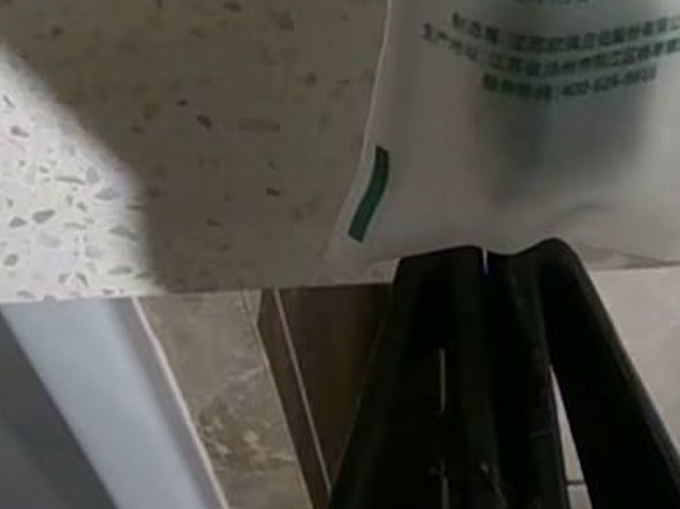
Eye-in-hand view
> what's the real distance the spot at (322, 249) to the spot at (150, 108)
(in centimeters)
Approx. 4.5 centimetres
> Distance of the spot at (93, 58) from the lens (centimeters)?
Approx. 19.0 centimetres
> Identify whichever of the spot at (28, 282) and the spot at (26, 122) lies farther from the camera.
The spot at (28, 282)
> checking depth order, the spot at (72, 35) or the spot at (138, 224) nearer the camera?
The spot at (72, 35)
> What's the length of the vector from the spot at (72, 35) to the spot at (93, 58) (centimeters)?
Approx. 0.5 centimetres
> how about the spot at (322, 249), is it farther than 10 centimetres from the camera
Yes
> What is the depth value of the spot at (150, 108) (centimeters)?
Approx. 19.8 centimetres
